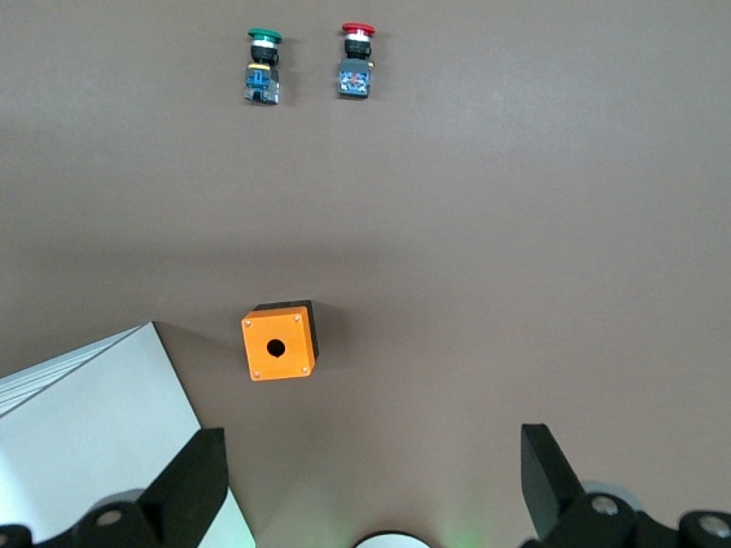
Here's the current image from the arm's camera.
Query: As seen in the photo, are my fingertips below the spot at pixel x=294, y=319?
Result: yes
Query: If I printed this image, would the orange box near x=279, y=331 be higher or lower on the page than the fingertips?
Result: higher
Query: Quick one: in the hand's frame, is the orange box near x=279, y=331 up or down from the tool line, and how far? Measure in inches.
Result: down by 3.2
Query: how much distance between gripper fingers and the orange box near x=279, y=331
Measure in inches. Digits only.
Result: 17.6
